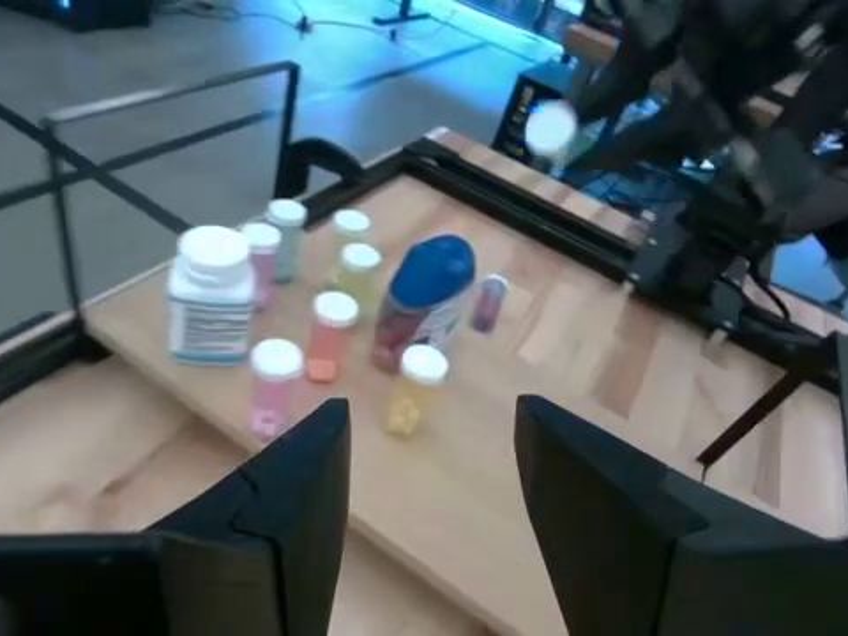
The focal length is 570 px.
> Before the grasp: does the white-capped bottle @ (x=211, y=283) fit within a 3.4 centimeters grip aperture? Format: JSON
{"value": false}
